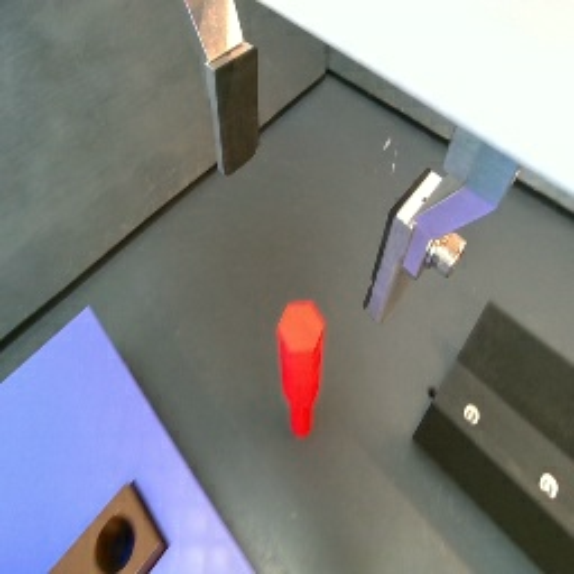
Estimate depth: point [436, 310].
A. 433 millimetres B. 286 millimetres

B

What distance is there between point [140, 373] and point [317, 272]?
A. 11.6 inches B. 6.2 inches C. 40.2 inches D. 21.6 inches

B

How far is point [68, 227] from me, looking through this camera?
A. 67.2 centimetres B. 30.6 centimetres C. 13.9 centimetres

B

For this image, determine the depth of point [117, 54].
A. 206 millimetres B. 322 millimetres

B

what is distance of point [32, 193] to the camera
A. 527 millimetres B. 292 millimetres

B

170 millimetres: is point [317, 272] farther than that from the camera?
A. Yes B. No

A

